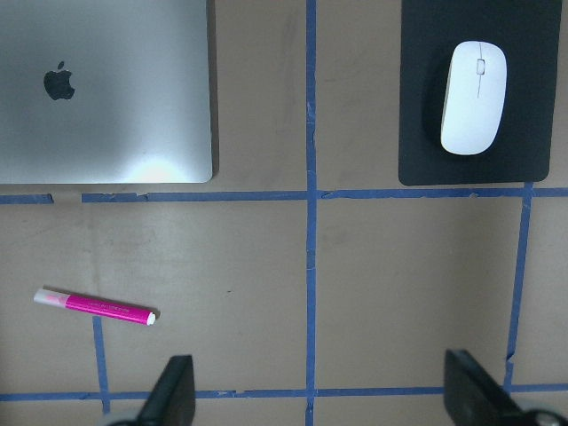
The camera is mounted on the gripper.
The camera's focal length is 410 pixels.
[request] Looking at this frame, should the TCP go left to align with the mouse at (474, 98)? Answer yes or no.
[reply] No.
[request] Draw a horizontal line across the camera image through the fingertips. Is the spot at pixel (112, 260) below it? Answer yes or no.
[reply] No.
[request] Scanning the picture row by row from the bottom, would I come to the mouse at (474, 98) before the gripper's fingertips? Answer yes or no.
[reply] No.
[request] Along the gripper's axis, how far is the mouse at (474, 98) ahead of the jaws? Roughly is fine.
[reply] 27cm.
